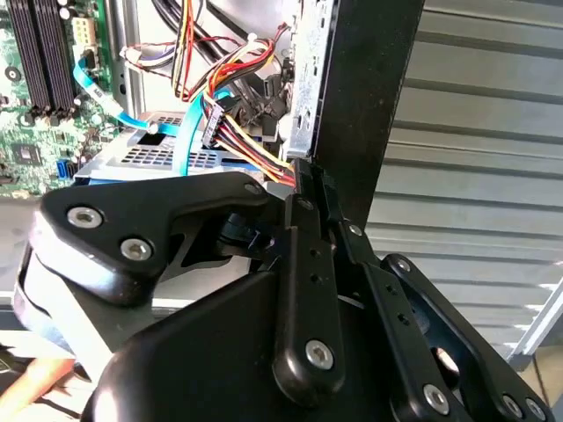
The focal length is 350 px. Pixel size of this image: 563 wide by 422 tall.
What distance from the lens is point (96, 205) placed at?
0.080m

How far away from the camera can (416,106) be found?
33.6cm

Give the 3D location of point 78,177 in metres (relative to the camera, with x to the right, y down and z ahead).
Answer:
(-0.116, -0.018, 0.198)

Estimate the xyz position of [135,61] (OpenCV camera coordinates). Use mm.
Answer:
(-117, -120, 280)

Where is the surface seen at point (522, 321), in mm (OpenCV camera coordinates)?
(354, 164, 503)

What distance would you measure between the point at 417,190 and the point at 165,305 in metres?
0.289

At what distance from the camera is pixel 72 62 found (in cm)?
28.3

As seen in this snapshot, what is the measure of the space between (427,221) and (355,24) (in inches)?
12.32

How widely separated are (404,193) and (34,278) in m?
0.364

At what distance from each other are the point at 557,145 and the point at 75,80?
1.553 ft

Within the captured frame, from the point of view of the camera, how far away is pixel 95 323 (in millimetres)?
67

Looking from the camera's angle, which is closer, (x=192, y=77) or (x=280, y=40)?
(x=192, y=77)

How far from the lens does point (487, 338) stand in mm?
517

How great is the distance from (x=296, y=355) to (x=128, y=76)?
0.304 metres

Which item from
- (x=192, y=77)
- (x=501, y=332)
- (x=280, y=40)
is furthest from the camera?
(x=501, y=332)

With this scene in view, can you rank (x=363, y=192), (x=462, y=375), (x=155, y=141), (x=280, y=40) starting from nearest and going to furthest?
(x=462, y=375) < (x=363, y=192) < (x=155, y=141) < (x=280, y=40)

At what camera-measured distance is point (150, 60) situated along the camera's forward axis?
276 millimetres

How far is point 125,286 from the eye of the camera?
0.070 metres

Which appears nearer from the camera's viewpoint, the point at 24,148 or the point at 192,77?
the point at 192,77

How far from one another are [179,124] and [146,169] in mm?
75

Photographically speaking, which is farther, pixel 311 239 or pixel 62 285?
pixel 311 239

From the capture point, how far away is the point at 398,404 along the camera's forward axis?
0.069 m

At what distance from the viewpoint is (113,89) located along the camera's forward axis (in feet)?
0.975
